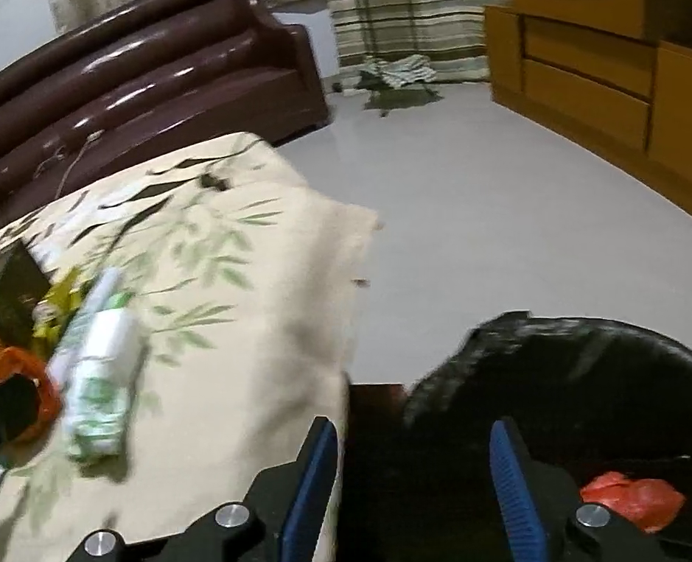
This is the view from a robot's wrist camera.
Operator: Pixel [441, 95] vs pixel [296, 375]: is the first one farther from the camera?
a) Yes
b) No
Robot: a
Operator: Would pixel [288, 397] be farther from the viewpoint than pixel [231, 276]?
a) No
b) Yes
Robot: a
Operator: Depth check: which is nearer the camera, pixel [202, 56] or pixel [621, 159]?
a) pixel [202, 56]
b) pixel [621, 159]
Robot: b
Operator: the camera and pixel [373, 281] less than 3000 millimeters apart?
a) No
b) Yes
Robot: b
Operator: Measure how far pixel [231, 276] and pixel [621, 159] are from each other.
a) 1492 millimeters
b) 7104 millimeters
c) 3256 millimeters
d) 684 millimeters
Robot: a
